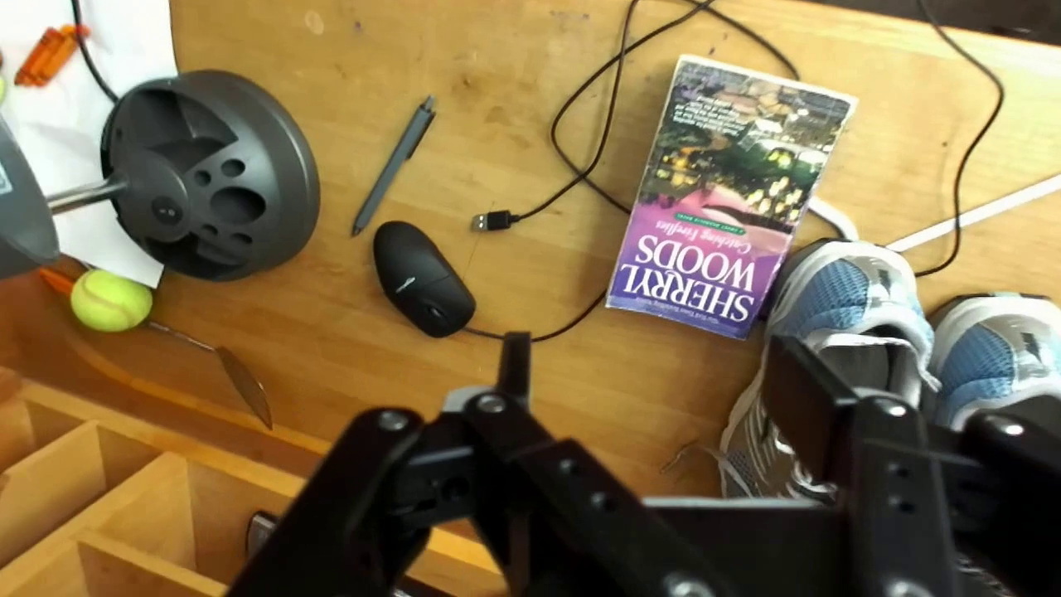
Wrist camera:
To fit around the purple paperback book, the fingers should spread 10 cm.
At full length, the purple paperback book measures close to 17 cm.
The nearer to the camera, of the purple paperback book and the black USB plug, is the purple paperback book.
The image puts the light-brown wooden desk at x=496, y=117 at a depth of 45 cm.
